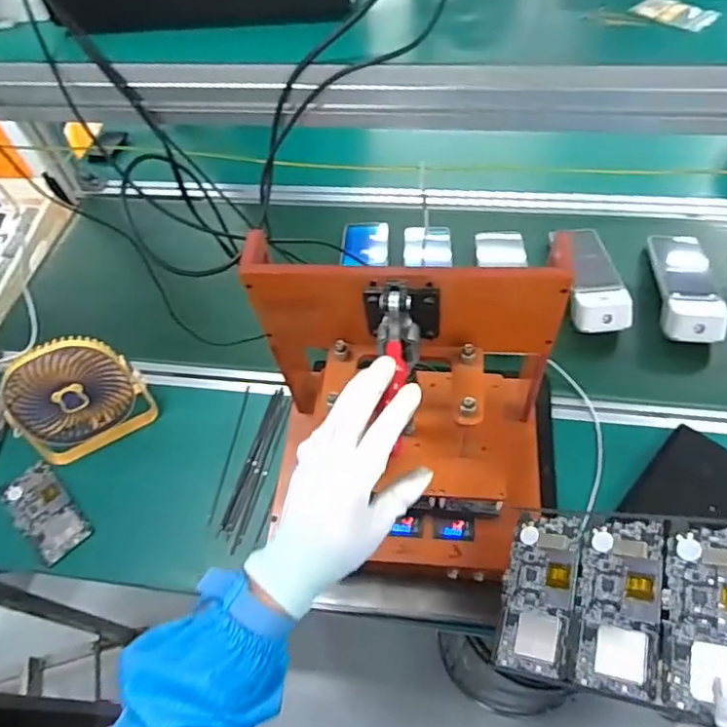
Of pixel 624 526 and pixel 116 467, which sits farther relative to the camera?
pixel 116 467

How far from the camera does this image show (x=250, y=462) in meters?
0.80

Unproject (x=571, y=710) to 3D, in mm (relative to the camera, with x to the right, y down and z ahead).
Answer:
(448, 748, 1185)

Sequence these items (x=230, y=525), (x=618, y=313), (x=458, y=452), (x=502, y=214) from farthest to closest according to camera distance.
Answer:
1. (x=502, y=214)
2. (x=618, y=313)
3. (x=230, y=525)
4. (x=458, y=452)

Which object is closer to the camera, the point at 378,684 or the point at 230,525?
the point at 230,525

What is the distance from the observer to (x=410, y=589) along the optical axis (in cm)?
69.6

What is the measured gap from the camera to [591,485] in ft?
2.44

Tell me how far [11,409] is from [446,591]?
0.61 metres

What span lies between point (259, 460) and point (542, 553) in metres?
0.41

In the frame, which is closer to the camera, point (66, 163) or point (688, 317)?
point (688, 317)

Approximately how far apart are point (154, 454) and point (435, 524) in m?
0.43

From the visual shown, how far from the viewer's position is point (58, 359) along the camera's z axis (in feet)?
2.47

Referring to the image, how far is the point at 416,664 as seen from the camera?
130.7 cm

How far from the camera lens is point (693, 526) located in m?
0.51

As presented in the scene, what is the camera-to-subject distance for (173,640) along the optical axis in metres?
0.38

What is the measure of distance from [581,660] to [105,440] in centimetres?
68.3

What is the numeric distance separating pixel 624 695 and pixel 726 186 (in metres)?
1.08

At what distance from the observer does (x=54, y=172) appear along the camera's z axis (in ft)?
3.74

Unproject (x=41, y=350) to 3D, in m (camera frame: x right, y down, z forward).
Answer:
(-0.407, -0.016, 0.728)

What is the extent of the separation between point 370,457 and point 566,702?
3.674 feet

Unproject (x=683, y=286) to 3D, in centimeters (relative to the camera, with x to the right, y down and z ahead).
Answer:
(50.7, -12.1, 88.2)

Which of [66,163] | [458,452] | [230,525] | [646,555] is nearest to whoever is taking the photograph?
[646,555]

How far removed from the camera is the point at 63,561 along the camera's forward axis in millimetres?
746
